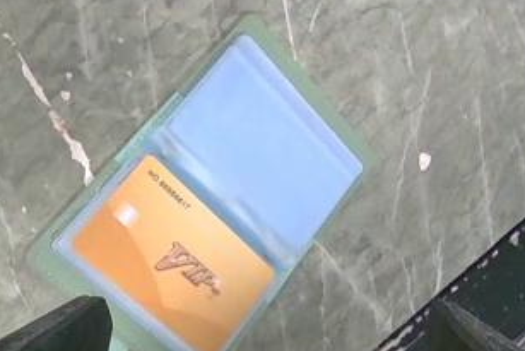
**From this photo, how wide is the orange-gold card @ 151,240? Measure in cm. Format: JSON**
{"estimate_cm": 5.4}

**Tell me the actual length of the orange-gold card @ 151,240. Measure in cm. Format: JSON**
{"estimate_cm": 8.6}

